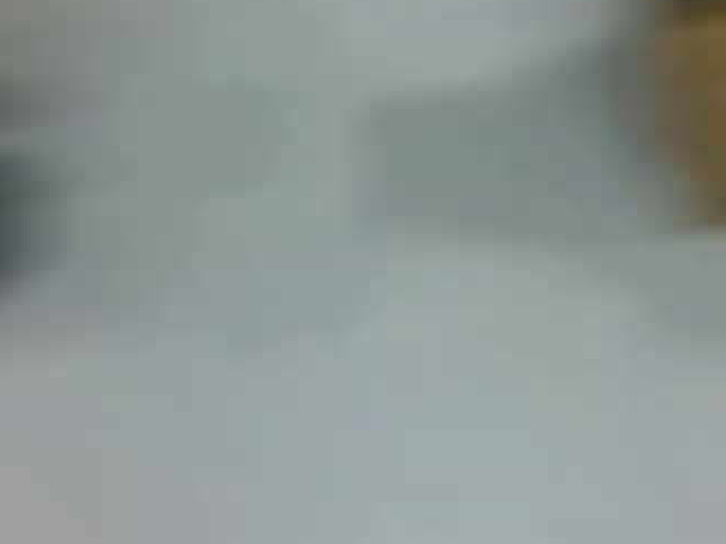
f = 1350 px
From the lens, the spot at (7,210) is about 23.3 centimetres away.
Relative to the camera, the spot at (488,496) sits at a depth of 24.2 centimetres.
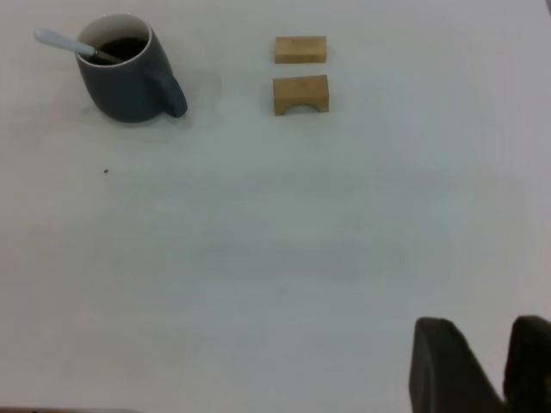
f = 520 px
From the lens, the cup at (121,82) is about 52.1 centimetres away.
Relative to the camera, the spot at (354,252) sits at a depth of 50.1 centimetres.
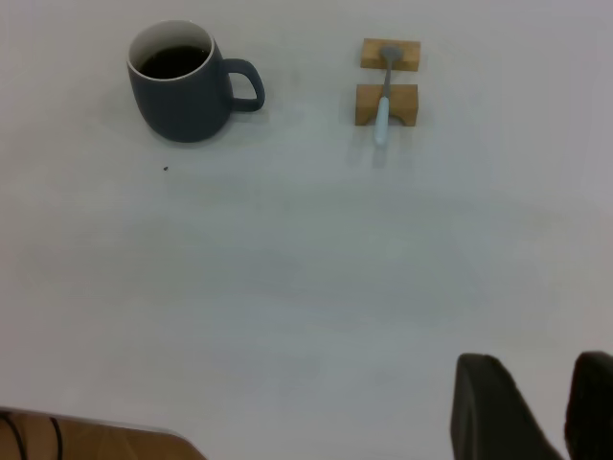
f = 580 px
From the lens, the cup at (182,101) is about 53.1 centimetres away.
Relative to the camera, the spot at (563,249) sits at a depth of 51.1 centimetres.
